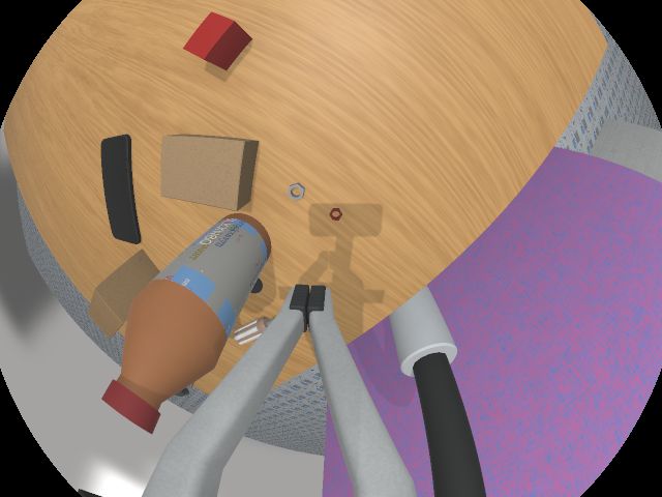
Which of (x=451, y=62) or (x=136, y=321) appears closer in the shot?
(x=136, y=321)

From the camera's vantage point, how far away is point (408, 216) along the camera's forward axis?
0.19 m

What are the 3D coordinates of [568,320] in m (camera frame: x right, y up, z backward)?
(0.459, -0.139, -0.225)

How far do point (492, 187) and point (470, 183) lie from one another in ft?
0.10

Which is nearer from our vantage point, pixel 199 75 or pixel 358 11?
pixel 358 11

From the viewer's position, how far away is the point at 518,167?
0.515 ft

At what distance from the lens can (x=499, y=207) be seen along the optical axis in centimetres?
18.0

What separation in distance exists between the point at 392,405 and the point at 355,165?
58.5 cm

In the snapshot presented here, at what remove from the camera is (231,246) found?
0.15 metres

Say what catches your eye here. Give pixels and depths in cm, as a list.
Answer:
- screwdriver [251, 330]: 24.2 cm
- phone [120, 187]: 17.1 cm
- box [208, 170]: 14.4 cm
- block [218, 40]: 9.1 cm
- bottle [186, 317]: 8.8 cm
- nut [335, 217]: 19.1 cm

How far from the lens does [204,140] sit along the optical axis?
0.437 feet

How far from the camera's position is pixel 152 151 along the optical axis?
162mm

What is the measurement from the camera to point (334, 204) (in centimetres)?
18.9

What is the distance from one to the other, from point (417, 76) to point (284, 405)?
244.2 cm

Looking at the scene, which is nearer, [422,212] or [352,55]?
[352,55]

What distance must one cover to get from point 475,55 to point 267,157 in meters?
0.22

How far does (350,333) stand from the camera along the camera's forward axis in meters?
0.27

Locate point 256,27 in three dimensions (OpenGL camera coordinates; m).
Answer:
(-0.065, 0.190, -0.111)
